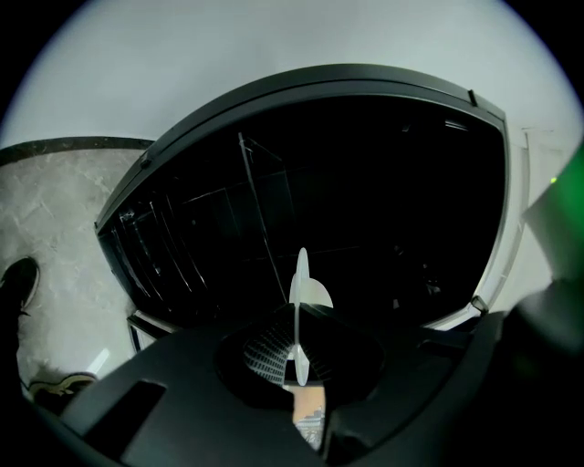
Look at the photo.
So how far away from us is the surface at (227, 220) in this picture? In centimeters, please. A rough figure will do. Answer in JSON.
=> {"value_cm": 45}
So how far away from us is the surface at (281, 200) in this picture? In centimeters, please. A rough figure will do. Answer in JSON.
=> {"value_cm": 41}
So how far away from us is the surface at (230, 187) in this picture? In centimeters, please. A rough figure will do. Answer in JSON.
=> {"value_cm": 41}
